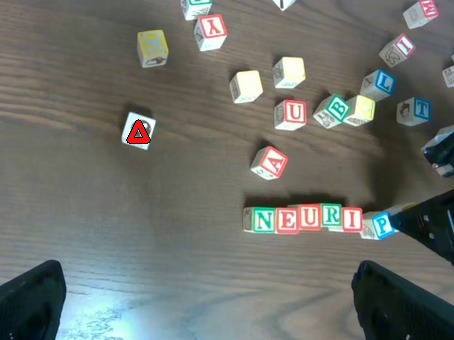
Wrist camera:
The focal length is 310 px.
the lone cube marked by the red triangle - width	3cm.
